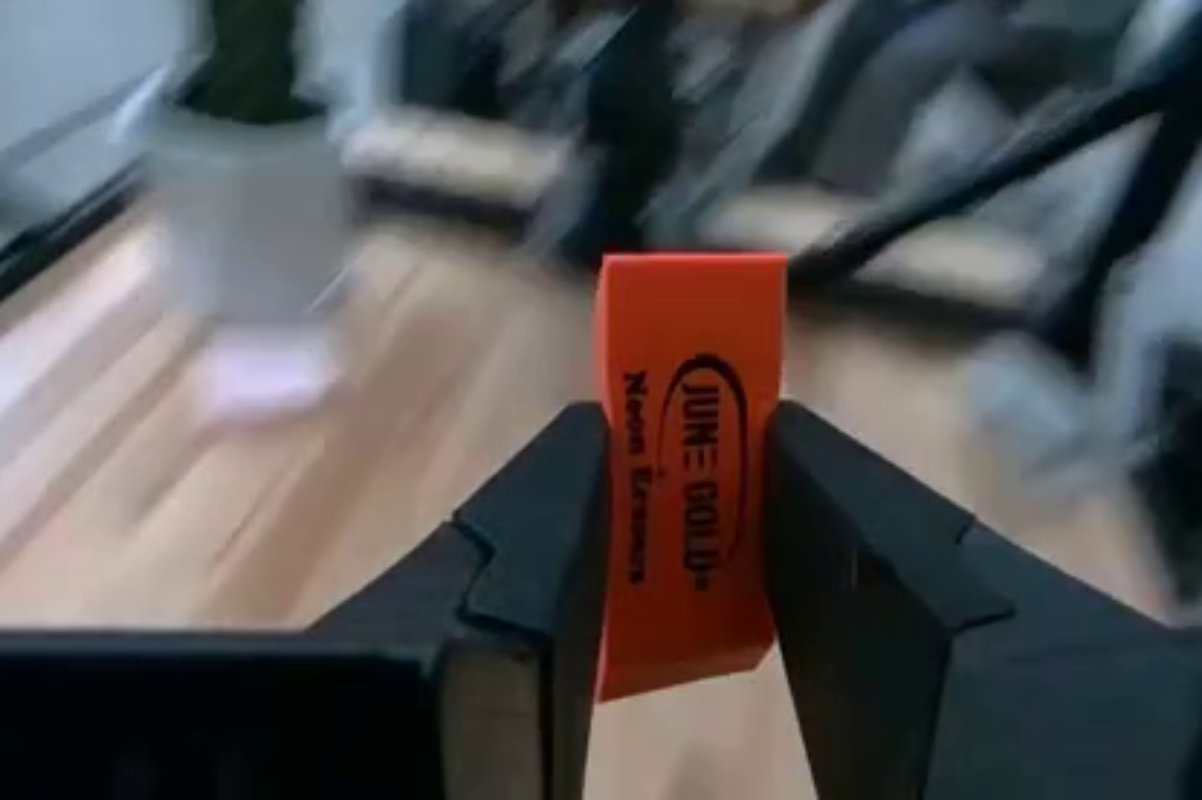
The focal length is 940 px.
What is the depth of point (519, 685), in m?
0.052
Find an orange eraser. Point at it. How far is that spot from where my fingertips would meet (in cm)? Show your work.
Where the fingertips would meet: at (695, 449), depth ~ 11.0 cm
Orange eraser: at (690, 308), depth ~ 9.8 cm
Ahead = object depth - fingertip depth = 9.8 - 11.0 = -1.2 cm
Right of the fingertips ~ -0.1 cm
Down from the fingertips ~ -1.7 cm
Total distance = sqrt(ahead**2 + right**2 + down**2) = sqrt((-1.2)**2 + (-0.1)**2 + (-1.7)**2) = 2.1 cm
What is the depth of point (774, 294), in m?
0.101
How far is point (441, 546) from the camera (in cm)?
6.9
